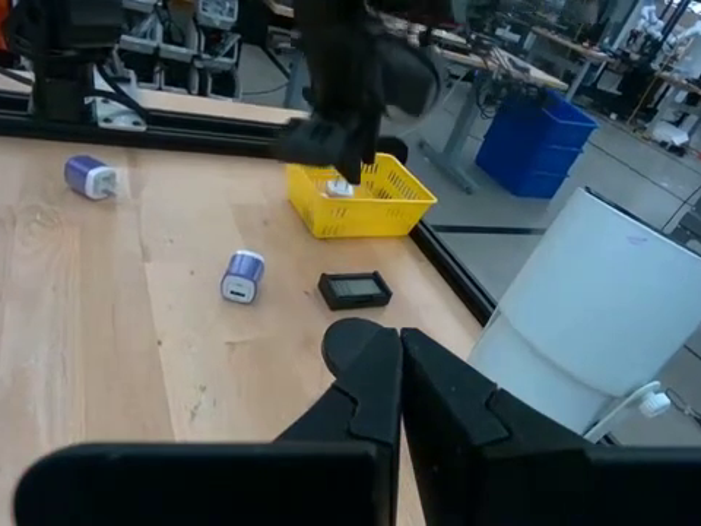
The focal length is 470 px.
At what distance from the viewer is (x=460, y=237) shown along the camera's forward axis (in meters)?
2.38

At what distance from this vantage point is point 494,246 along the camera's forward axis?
7.943 feet

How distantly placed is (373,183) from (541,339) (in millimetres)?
376

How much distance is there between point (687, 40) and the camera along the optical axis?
14.481 feet

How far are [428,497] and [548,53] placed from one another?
535.6 centimetres

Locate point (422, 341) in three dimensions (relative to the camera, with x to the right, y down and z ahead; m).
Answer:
(0.015, 0.016, 0.096)

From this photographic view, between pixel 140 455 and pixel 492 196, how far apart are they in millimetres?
3082

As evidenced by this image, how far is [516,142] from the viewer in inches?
116.36

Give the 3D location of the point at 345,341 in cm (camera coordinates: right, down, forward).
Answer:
(-0.3, 4.3, 26.1)

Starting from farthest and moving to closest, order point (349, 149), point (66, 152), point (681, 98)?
1. point (681, 98)
2. point (66, 152)
3. point (349, 149)

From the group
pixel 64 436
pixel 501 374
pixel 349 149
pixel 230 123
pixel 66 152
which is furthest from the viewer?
pixel 230 123

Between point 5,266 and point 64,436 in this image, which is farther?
point 5,266

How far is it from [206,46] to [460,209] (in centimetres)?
152.2

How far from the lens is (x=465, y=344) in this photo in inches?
17.60

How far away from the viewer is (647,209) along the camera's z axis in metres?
3.22

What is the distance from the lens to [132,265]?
397 mm

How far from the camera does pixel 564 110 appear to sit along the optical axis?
2891 mm

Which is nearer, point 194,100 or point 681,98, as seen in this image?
point 194,100

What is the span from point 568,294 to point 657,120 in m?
5.63

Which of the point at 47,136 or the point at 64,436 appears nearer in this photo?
the point at 64,436

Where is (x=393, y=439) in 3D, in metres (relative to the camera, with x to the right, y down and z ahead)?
(0.006, 0.023, 0.061)

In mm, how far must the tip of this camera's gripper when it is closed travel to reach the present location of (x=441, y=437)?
39

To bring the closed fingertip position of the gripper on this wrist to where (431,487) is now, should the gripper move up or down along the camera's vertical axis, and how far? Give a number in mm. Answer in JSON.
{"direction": "down", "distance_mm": 18}

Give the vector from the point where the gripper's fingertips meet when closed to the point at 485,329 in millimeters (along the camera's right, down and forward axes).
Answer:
(89, 30, 241)

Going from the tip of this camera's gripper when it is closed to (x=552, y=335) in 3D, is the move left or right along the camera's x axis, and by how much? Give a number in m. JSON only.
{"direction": "right", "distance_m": 0.109}

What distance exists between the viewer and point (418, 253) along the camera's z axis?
1.818 ft

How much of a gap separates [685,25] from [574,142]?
2734 millimetres
